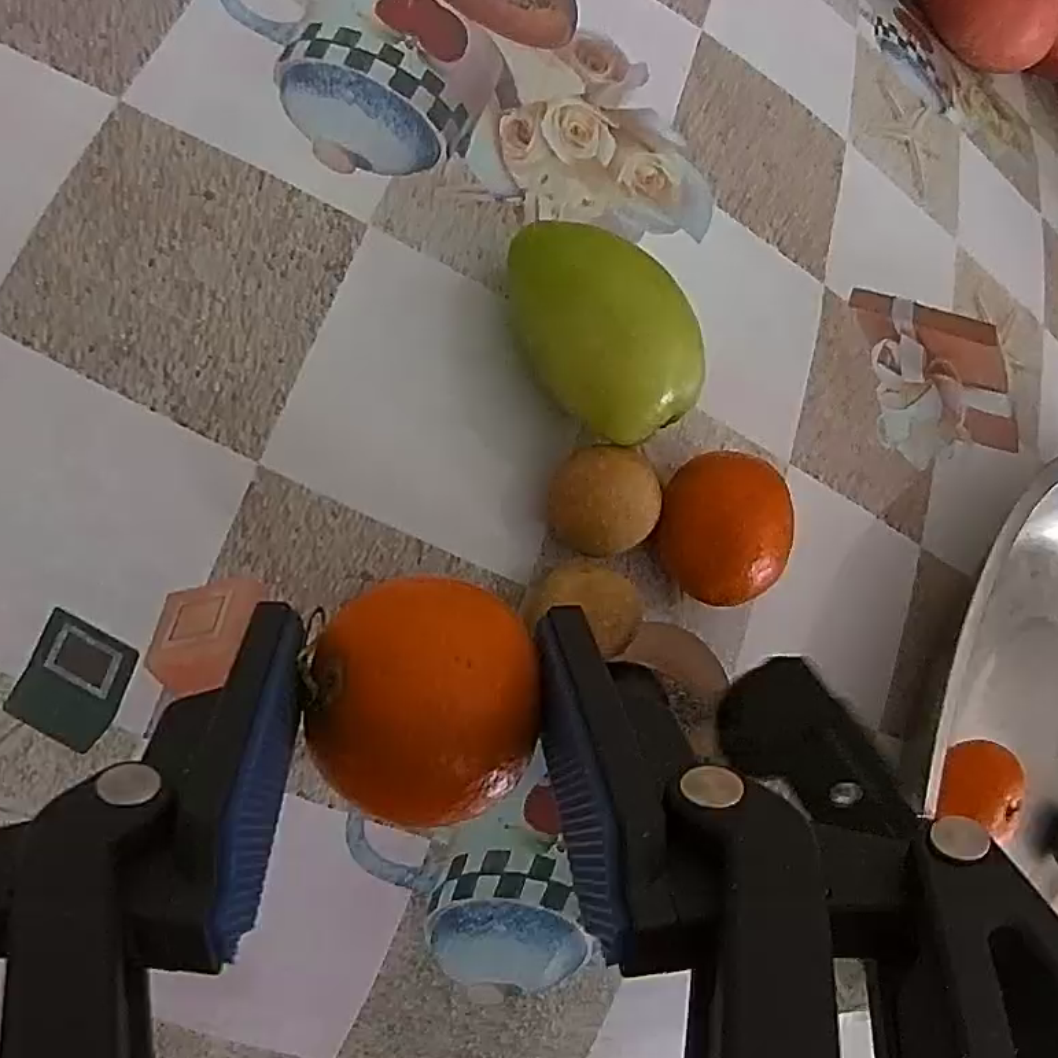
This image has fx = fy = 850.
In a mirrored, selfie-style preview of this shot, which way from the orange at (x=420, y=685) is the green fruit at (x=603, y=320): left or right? left
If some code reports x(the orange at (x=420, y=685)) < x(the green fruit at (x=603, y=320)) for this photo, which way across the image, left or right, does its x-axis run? right
